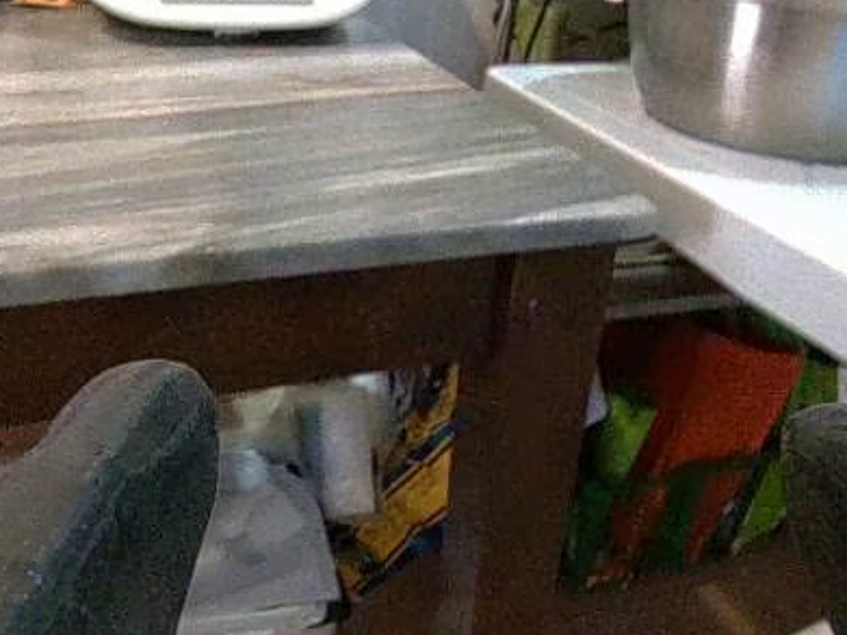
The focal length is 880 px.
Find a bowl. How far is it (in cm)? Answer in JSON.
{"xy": [817, 55], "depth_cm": 50.4}
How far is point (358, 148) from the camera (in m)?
0.49
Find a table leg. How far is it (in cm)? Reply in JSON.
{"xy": [518, 417], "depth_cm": 50.2}
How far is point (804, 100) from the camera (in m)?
0.53
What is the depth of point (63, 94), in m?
0.54
